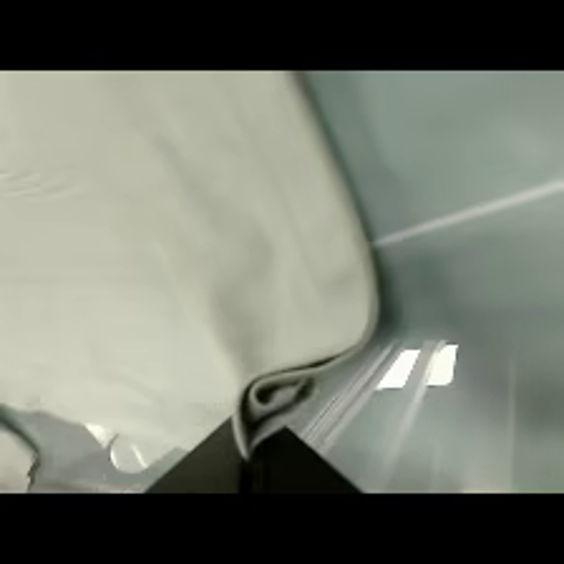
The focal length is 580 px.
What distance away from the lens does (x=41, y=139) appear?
0.675 feet

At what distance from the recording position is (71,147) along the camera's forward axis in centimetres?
19.9

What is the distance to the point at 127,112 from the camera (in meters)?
0.17

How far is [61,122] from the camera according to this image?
19.3 cm

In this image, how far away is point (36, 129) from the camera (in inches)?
8.01

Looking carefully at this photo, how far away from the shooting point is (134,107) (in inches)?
6.71

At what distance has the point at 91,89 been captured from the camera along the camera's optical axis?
0.18 m

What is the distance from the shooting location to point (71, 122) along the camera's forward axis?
7.50 inches

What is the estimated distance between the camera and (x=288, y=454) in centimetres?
15.4

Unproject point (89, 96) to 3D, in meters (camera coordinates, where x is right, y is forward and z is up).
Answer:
(-0.048, 0.179, 0.067)
